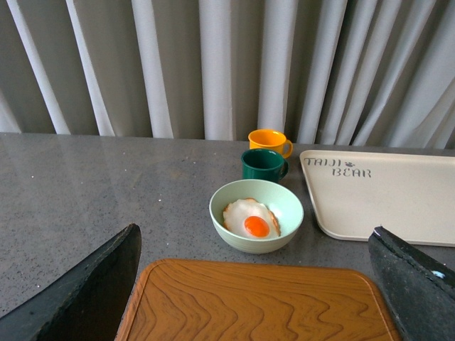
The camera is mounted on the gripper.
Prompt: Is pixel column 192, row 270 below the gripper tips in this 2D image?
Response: Yes.

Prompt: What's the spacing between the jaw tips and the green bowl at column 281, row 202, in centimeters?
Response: Around 34.7 centimeters.

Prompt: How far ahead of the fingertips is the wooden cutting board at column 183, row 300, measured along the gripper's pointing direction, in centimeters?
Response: Around 13.0 centimeters.

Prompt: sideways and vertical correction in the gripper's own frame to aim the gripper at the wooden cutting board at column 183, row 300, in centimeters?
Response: 5.8 centimeters left, 21.6 centimeters down.

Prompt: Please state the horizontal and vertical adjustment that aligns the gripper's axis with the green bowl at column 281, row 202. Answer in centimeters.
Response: 7.7 centimeters right, 18.7 centimeters down.

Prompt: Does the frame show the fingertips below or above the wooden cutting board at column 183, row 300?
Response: Above.

